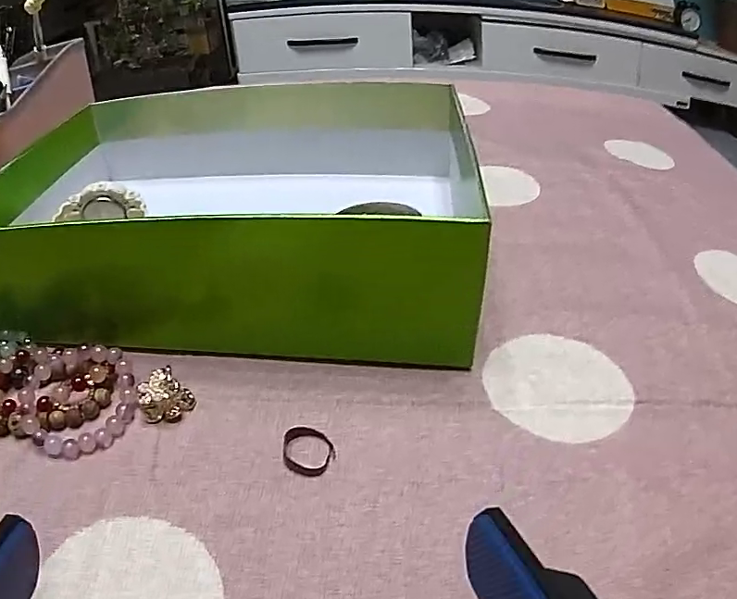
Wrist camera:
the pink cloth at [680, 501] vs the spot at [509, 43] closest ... The pink cloth at [680, 501]
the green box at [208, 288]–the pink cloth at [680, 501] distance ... 21.5 cm
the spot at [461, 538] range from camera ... 18.6 cm
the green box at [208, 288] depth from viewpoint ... 23.5 cm
